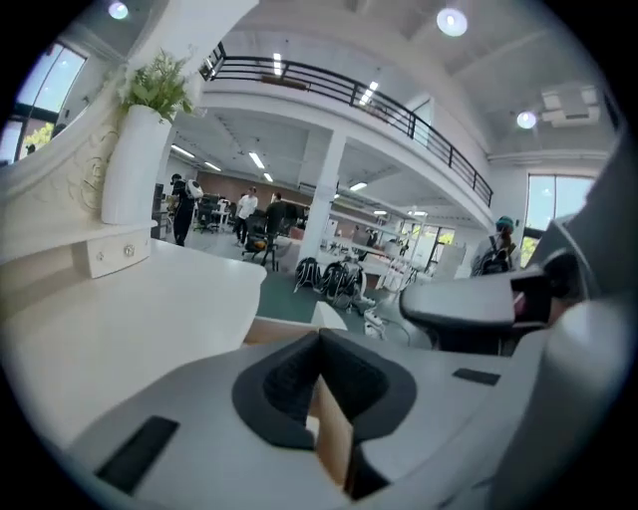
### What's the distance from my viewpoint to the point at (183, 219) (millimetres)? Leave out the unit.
2296

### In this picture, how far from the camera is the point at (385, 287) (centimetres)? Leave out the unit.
316.4

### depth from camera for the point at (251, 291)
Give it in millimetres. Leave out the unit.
303

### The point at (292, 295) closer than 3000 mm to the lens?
yep

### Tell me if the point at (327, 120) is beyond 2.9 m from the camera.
nope

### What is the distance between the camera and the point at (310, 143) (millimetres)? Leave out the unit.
2503

